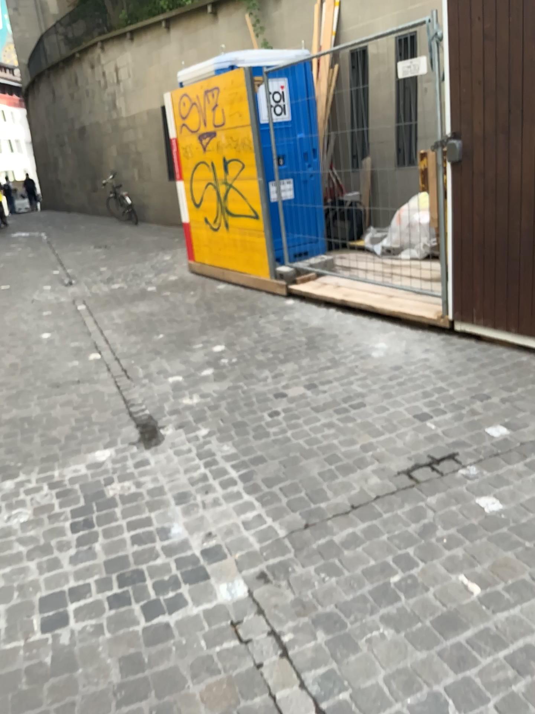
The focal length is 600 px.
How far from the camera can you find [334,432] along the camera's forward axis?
3.14 m

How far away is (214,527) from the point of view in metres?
2.49

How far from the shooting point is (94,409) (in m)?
3.78

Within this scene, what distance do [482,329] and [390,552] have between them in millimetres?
2330

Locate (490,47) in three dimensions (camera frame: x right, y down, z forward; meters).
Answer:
(1.30, -1.74, 3.46)

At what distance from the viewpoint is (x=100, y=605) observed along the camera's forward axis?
6.93ft

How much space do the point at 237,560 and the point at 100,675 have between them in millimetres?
632

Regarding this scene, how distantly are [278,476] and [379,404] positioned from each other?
0.86 m

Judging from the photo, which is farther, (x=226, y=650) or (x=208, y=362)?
(x=208, y=362)

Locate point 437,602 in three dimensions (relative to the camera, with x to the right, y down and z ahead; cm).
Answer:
(56, 83, 196)

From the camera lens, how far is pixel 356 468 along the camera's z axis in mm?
2787

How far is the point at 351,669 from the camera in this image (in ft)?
5.81

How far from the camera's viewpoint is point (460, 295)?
13.7 ft

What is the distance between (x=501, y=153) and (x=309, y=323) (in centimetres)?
195

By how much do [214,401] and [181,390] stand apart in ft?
1.11

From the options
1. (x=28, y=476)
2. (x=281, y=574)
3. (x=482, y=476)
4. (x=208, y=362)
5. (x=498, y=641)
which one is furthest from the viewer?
(x=208, y=362)

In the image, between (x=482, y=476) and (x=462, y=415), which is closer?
(x=482, y=476)

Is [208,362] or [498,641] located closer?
[498,641]

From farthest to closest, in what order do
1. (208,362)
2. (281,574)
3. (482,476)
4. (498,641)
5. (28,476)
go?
1. (208,362)
2. (28,476)
3. (482,476)
4. (281,574)
5. (498,641)

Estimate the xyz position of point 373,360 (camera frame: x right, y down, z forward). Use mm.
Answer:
(718, 71, 4016)

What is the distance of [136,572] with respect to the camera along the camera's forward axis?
2.27 meters

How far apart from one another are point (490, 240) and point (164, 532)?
8.79ft

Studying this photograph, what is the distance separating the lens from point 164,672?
1820 millimetres
